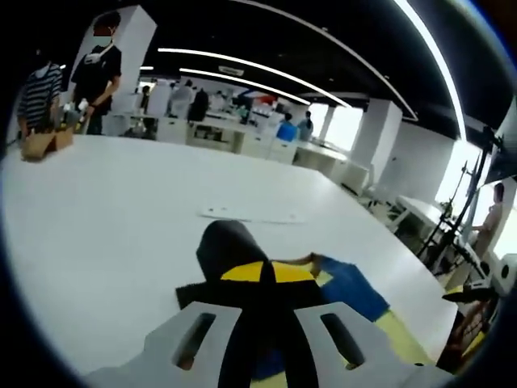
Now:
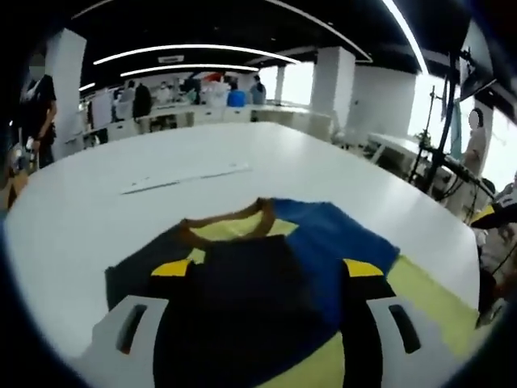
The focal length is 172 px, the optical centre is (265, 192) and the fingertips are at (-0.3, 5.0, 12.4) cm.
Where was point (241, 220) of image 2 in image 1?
[298, 266]
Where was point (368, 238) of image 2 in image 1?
[372, 295]
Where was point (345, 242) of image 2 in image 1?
[357, 293]
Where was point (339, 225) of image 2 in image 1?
[357, 282]
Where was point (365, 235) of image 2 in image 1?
[371, 292]
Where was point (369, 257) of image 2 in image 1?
[369, 306]
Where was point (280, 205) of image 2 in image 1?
[325, 261]
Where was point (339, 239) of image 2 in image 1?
[354, 291]
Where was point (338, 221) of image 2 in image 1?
[357, 280]
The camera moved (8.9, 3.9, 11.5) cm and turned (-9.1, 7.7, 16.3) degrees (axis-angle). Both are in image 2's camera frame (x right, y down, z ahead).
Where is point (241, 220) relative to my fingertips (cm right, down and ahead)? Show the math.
In image 1: (298, 266)
Lens distortion: too large to triangulate
Estimated depth: about 22.6 cm
Right of the camera = (x - centre x) * depth / focal length = (241 - 265) * 22.6 / 172 = -3.2 cm
Down from the camera = (y - centre y) * depth / focal length = (220 - 192) * 22.6 / 172 = 3.7 cm
From the fingertips = (right, down, depth) - fingertips = (-3.2, 3.7, 22.6) - (-0.3, 5.0, 12.4) = (-2.9, -1.3, 10.2) cm
Would closing now pinch that exact spot? no
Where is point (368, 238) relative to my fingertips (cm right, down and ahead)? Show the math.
In image 1: (372, 295)
Lens distortion: too large to triangulate
Estimated depth: about 19.6 cm
Right of the camera: about 13.9 cm
Down from the camera: about 6.3 cm
From the fingertips = (right, down, depth) - fingertips = (13.9, 6.3, 19.6) - (-0.3, 5.0, 12.4) = (14.2, 1.3, 7.2) cm
Would closing now pinch that exact spot? no
